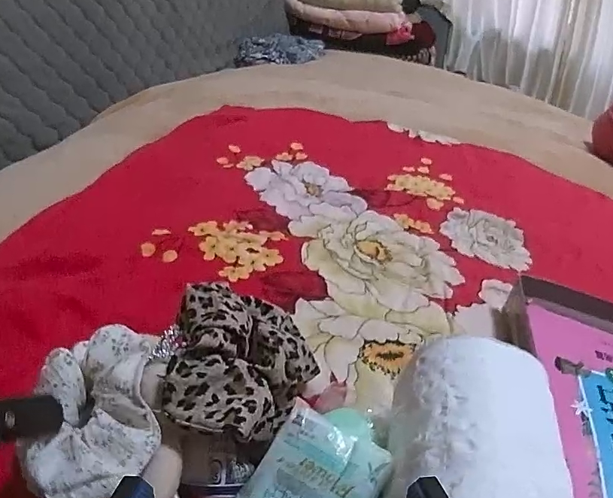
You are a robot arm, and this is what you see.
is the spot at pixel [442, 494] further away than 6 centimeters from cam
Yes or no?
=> yes
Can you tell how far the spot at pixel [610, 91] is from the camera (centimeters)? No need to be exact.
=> 235 centimeters
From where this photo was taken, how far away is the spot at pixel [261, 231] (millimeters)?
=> 440 millimeters
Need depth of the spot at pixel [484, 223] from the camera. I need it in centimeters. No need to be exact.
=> 52 centimeters
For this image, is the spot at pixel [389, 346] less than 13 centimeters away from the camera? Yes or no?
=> no
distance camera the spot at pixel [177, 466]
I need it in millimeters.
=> 177 millimeters
